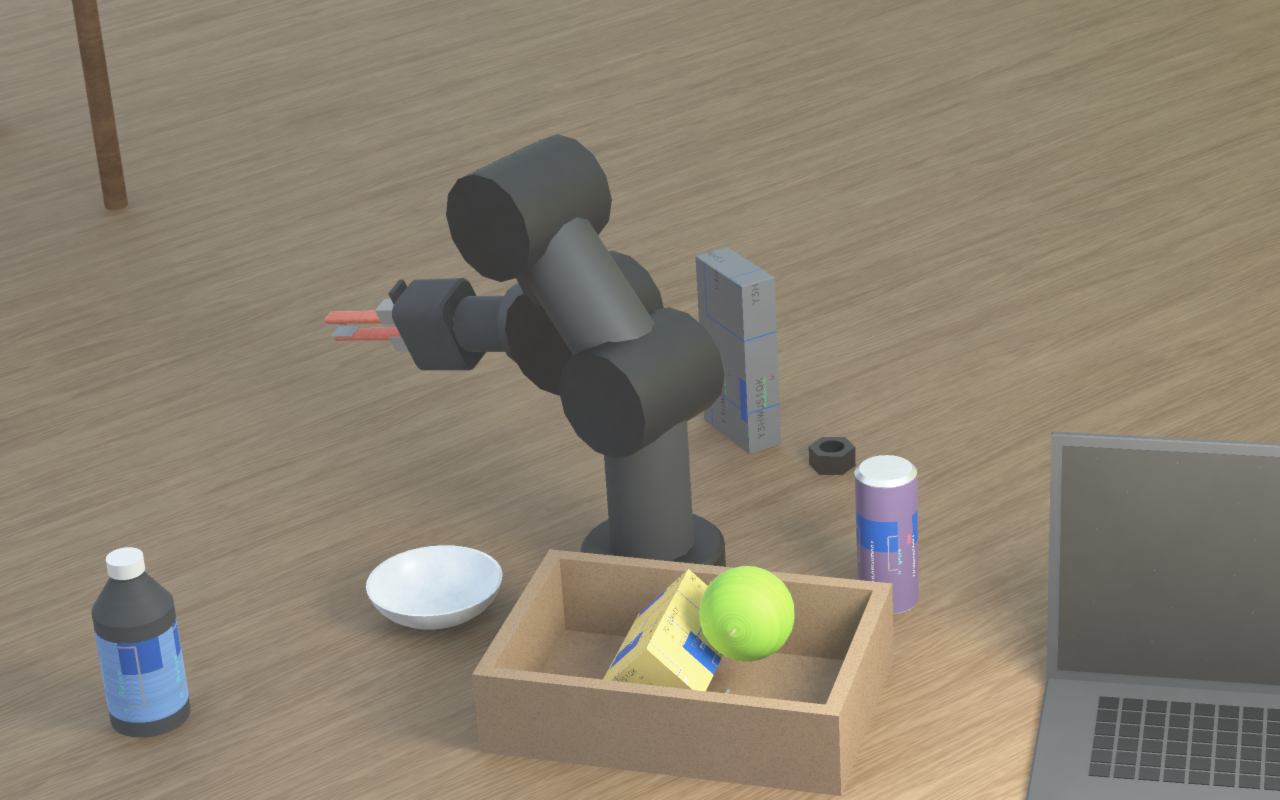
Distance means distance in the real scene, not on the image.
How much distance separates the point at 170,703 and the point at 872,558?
1.980ft

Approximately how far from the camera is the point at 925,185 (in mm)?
3249

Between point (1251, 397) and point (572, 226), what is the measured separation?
2.479 feet

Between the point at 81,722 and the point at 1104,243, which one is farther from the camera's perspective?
the point at 1104,243

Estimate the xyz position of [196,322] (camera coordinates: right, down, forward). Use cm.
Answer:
(-48.1, -8.4, 303.3)

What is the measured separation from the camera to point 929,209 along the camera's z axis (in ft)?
10.455

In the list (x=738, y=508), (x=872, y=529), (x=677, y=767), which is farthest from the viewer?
(x=738, y=508)

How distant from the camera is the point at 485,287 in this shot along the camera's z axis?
307.0 cm

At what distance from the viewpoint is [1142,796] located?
7.037 feet

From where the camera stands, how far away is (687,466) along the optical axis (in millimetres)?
2438

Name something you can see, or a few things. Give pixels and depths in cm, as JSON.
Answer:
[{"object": "bottle", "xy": [139, 650], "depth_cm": 228.2}, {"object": "box", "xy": [742, 347], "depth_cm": 264.4}]

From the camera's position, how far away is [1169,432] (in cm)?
268.3

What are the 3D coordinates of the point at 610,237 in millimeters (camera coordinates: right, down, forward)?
(-33, -184, 3170)

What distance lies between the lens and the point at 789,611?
225.1 cm

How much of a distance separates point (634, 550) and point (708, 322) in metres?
0.326

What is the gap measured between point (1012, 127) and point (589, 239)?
3.700 ft

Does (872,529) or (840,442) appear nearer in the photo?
(872,529)

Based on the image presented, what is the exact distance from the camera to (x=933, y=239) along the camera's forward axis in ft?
10.212
